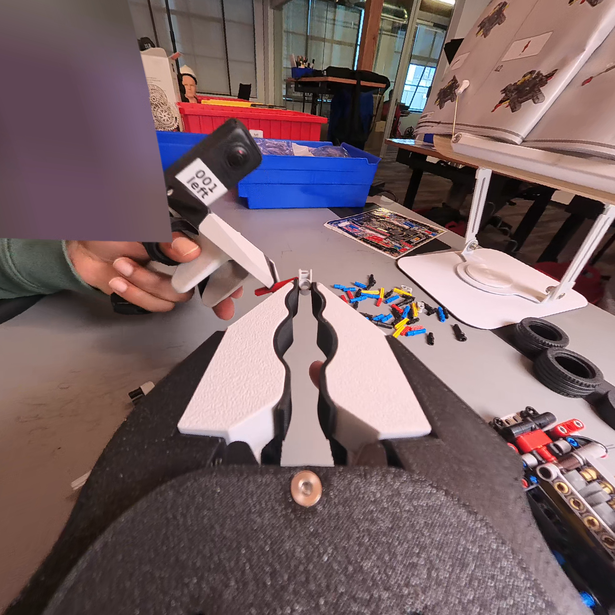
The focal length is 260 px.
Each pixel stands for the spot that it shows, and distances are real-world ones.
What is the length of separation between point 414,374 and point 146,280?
203 mm

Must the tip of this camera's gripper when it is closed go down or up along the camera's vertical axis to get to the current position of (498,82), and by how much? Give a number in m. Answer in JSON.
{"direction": "up", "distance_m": 0.253}

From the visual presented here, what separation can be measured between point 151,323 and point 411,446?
275 millimetres

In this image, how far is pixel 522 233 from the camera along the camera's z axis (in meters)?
1.642

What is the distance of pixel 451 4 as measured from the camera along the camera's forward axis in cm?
441.4

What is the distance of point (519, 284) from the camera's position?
1.206 feet

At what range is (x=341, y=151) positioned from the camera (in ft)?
2.101

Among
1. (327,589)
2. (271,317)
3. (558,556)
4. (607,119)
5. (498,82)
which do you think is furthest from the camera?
(498,82)

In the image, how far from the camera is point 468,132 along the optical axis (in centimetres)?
32.0

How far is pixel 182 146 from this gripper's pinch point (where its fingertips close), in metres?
0.654

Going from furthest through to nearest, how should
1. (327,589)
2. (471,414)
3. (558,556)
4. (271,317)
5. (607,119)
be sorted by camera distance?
(607,119)
(558,556)
(271,317)
(471,414)
(327,589)

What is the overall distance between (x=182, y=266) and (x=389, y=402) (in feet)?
0.551

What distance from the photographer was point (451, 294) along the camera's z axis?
344 mm

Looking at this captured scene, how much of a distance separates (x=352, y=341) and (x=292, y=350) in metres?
0.166

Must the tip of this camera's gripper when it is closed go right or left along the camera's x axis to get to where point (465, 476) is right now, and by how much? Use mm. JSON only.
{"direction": "right", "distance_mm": 34}

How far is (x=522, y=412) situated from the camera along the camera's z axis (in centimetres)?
19.3

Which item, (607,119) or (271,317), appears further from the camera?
(607,119)

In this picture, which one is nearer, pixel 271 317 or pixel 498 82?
pixel 271 317

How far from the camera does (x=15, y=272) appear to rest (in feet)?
0.748

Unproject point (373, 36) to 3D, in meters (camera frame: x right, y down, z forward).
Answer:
(0.914, -3.731, 3.550)

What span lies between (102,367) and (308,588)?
0.252 meters

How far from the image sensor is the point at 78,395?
0.654 ft

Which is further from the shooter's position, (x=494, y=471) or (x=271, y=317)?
(x=271, y=317)

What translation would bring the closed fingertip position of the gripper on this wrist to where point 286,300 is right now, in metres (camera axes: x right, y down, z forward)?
(-0.009, 0.011, -0.036)

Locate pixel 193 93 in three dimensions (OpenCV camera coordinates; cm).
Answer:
(-89.9, -169.8, 204.3)

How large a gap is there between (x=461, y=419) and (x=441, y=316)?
26.3 cm

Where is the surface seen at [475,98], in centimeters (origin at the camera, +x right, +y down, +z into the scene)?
(21.4, -26.6, 32.9)
